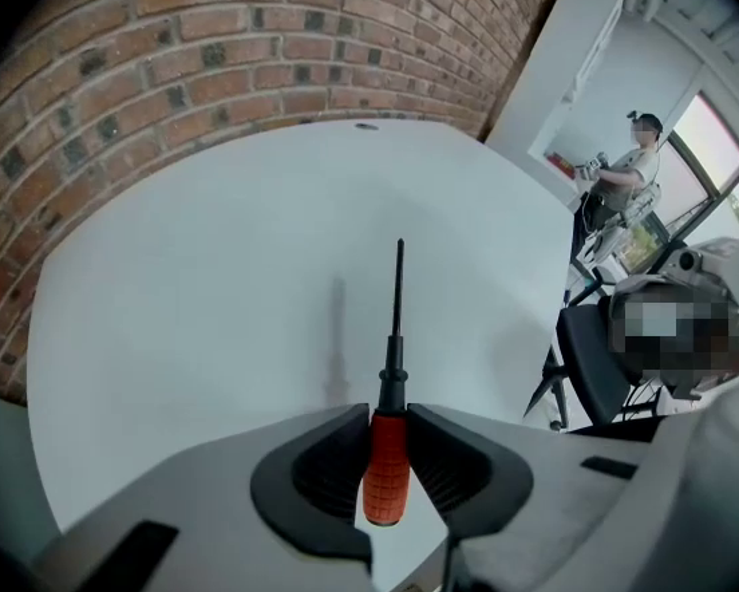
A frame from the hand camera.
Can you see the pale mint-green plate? nope
